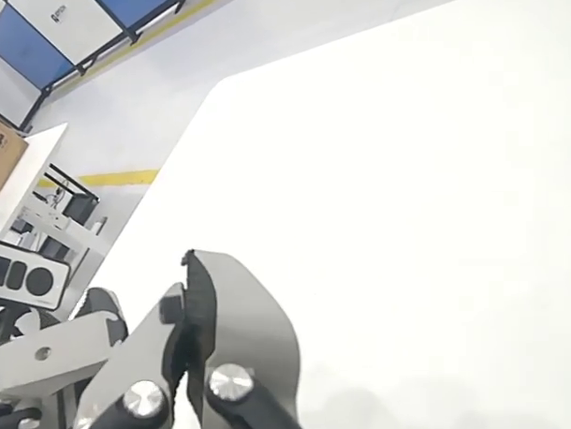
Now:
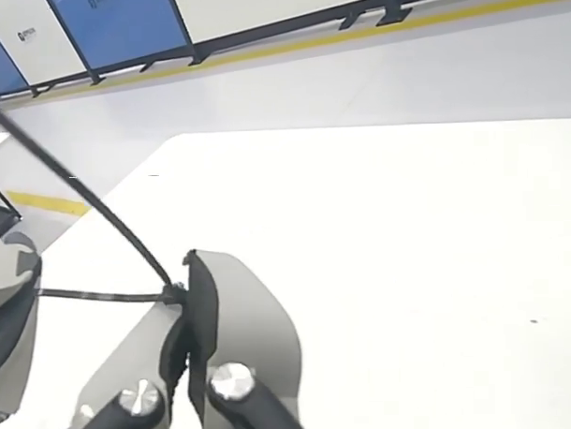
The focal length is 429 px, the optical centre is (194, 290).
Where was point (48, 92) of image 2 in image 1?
[93, 66]
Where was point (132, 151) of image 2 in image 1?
[187, 100]
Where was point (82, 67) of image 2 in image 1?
[118, 29]
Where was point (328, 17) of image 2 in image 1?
out of view
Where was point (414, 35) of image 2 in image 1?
out of view
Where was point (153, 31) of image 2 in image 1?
out of view
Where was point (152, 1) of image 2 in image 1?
out of view
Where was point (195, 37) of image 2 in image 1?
out of view
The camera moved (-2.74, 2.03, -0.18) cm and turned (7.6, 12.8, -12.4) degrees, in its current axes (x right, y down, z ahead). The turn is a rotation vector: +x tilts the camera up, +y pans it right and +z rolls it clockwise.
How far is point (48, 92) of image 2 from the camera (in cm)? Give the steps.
Same point in image 1: (93, 66)
Lens distortion: small
Without the rotation = (93, 66) rotated by (-7.6, -12.8, 12.4) degrees = (42, 96)
Parallax in x = 42 - 48 = -6 px, too small to triangulate
Depth by eye ≈ 394.7 cm
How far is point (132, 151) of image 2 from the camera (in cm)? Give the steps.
Same point in image 1: (187, 100)
Lens distortion: small
Without the rotation = (187, 100) rotated by (-7.6, -12.8, 12.4) degrees = (127, 154)
Parallax in x = 127 - 132 = -5 px, too small to triangulate
Depth by eye ≈ 230.9 cm
